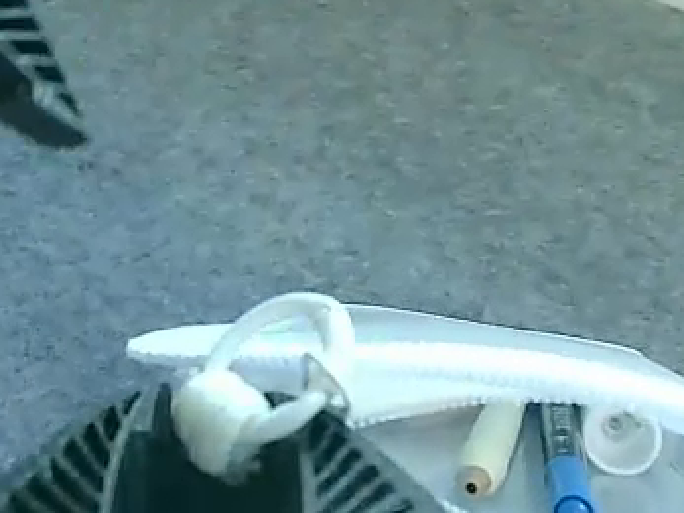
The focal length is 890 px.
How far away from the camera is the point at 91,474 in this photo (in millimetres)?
102

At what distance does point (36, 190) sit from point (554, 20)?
29.9 cm

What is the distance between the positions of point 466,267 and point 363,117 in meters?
0.105

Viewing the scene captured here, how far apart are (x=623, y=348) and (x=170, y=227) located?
188mm

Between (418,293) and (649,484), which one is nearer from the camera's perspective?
(649,484)

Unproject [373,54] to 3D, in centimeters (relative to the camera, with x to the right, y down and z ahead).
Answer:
(1.7, -10.8, 47.4)

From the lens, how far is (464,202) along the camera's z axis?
1.308 feet

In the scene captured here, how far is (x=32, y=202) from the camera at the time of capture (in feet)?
1.255

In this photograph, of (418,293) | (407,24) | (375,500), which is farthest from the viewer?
(407,24)

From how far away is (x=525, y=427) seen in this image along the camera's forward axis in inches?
12.80

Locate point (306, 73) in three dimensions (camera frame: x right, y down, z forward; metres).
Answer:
(-0.018, -0.095, 0.458)

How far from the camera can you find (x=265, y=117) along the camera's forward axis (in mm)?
432

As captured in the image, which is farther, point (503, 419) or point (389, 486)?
point (503, 419)

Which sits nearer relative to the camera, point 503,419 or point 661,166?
point 503,419

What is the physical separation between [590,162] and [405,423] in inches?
6.77

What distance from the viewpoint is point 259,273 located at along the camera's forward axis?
362 mm

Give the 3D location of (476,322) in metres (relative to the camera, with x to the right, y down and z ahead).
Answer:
(0.052, 0.026, 0.352)

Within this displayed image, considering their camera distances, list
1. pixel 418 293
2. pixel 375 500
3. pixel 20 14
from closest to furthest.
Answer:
1. pixel 375 500
2. pixel 20 14
3. pixel 418 293

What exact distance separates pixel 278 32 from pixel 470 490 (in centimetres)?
27.9

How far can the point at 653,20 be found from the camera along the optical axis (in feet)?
1.678

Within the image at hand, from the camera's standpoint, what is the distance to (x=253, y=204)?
1.278 ft

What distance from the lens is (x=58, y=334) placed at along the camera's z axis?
0.335 meters

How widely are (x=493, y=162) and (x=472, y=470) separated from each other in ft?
0.540
